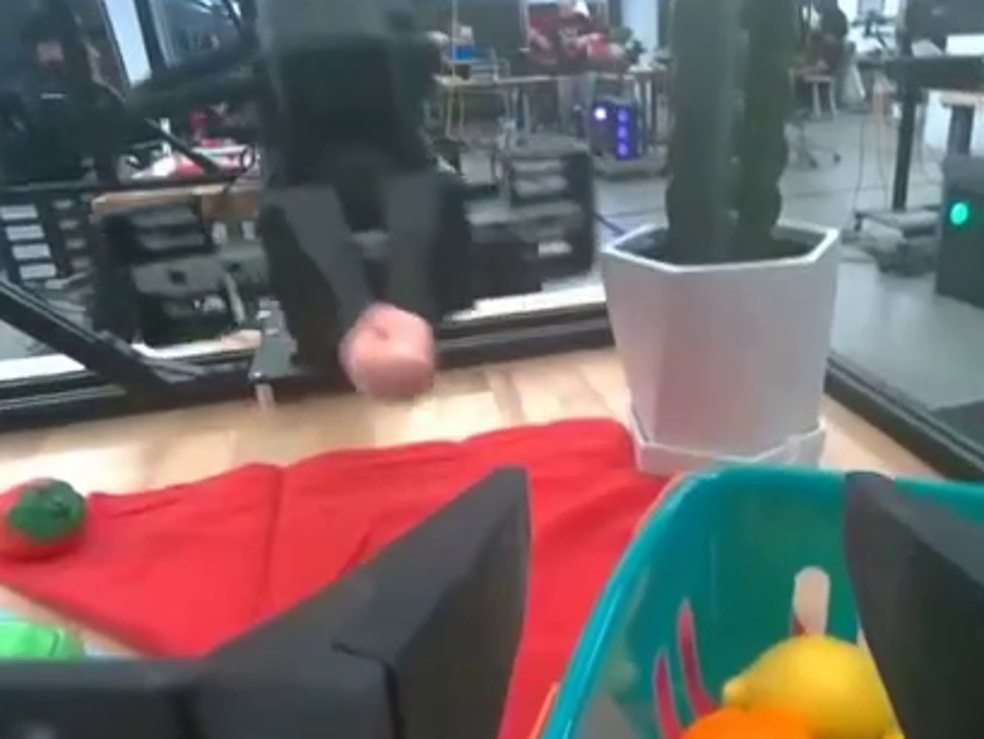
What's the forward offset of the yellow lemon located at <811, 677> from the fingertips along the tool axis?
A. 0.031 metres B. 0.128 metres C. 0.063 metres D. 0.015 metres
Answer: B. 0.128 metres
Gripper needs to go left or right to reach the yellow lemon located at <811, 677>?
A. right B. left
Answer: A. right
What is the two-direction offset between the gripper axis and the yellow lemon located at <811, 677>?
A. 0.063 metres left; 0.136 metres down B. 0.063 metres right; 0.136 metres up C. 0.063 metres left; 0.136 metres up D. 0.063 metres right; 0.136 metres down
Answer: D. 0.063 metres right; 0.136 metres down
